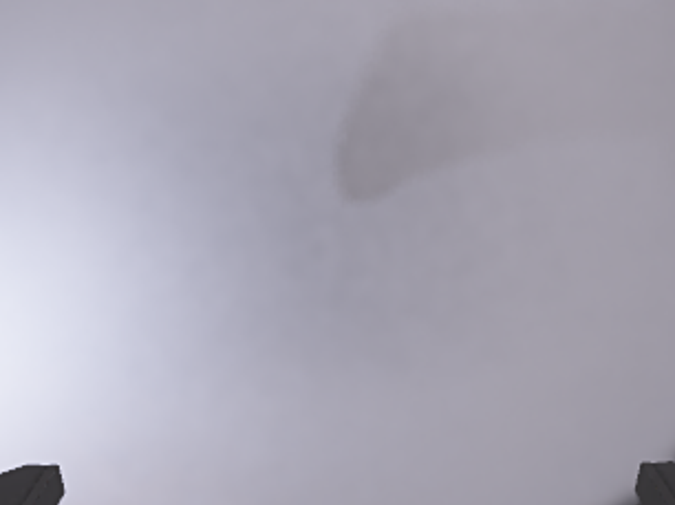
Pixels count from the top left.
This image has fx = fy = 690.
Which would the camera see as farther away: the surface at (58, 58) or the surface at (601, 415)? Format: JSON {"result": "surface at (601, 415)"}
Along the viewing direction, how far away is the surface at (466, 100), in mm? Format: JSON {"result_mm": 160}
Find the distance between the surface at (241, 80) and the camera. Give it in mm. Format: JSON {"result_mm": 154}
